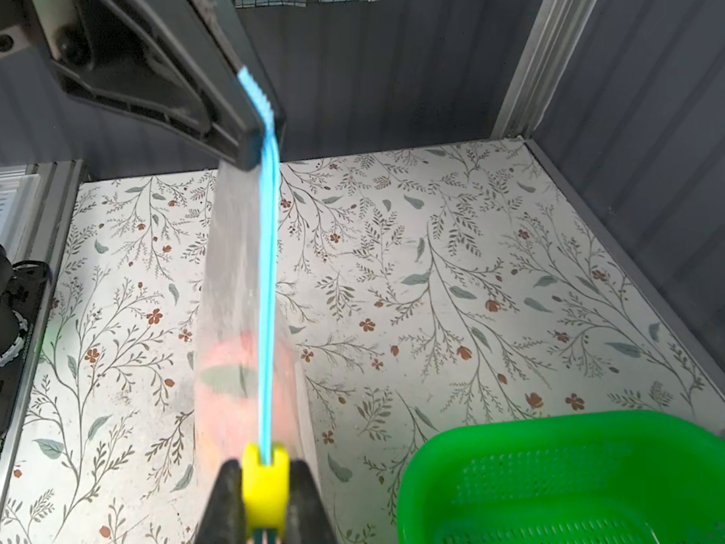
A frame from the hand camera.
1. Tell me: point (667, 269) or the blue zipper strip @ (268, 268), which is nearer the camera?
The blue zipper strip @ (268, 268)
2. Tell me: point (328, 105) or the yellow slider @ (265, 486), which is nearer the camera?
The yellow slider @ (265, 486)
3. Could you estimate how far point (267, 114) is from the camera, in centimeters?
Roughly 8.4 centimeters
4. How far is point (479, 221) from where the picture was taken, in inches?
Roughly 25.5 inches
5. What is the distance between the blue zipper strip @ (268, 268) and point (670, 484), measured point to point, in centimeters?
Roughly 43.7 centimeters
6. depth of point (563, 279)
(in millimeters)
Roughly 606 millimeters
